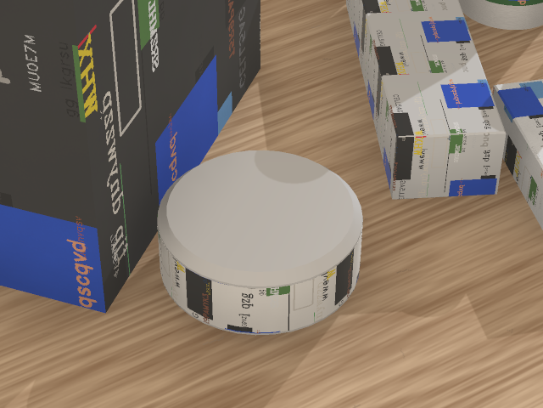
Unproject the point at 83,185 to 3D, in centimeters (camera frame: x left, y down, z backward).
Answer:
(7.2, -0.7, -51.1)

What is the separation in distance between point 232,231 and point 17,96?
0.104 meters

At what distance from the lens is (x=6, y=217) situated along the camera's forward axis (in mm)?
537

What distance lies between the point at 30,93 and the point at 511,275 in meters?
0.220

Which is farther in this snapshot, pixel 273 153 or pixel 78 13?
pixel 273 153

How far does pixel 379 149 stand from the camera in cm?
63.9

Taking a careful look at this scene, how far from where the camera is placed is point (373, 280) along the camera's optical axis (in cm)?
57.0

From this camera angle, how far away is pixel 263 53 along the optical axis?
70.0 centimetres

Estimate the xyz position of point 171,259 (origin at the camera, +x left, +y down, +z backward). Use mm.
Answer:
(40, 22, -539)

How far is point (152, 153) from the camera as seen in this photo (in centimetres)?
56.4

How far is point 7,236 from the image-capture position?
54.4 cm

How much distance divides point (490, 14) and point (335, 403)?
28.2cm

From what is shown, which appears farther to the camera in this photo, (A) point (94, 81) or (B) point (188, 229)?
(B) point (188, 229)

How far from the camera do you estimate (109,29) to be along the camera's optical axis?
1.614ft

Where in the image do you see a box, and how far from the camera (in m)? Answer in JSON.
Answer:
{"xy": [428, 98], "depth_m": 0.609}

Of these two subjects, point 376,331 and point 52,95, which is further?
point 376,331

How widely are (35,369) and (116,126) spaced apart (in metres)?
0.102

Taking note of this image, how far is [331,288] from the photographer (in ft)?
1.767
